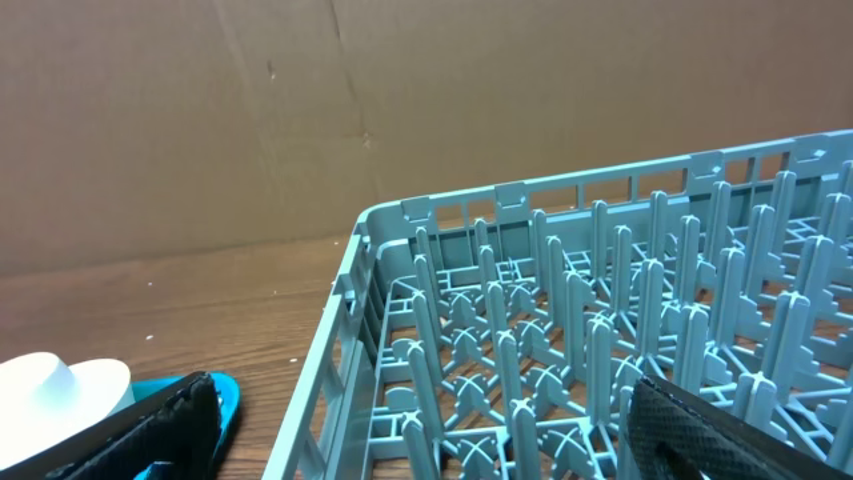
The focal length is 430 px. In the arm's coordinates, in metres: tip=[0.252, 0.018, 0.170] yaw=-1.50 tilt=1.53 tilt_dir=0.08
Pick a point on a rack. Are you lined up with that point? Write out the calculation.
Rack: pixel (600, 332)
Going straight down, the gripper lands: below the picture
Gap right in the picture ≈ 0.083 m
Gap up in the picture ≈ 0.121 m
Picture right, in the arm's axes = (cos(yaw), sin(yaw)) = (cos(-1.50), sin(-1.50)) = (0.071, -0.997)
Picture up, in the arm's axes = (-sin(yaw), cos(yaw)) = (0.997, 0.071)
Move = gap right · picture right + gap up · picture up = 0.083 · (0.071, -0.997) + 0.121 · (0.997, 0.071) = (0.127, -0.074) m
New position = tip + move = (0.252, 0.018) + (0.127, -0.074) = (0.379, -0.056) m
Distance to move = √(0.127² + (-0.074)²) = 0.147 m
Lined up (within 0.02 m)? 0.147 ≥ 0.02, so no
